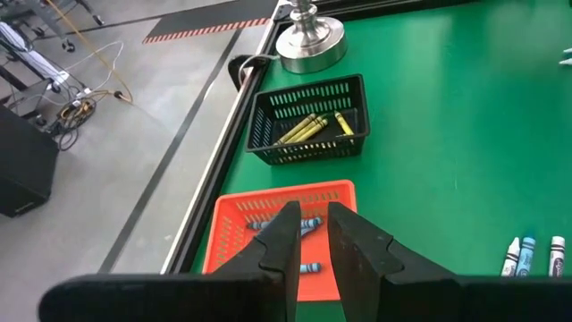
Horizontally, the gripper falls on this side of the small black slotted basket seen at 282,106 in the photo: right
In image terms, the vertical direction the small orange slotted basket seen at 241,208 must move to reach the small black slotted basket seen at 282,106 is up.
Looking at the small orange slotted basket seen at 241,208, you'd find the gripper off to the right in this shot.
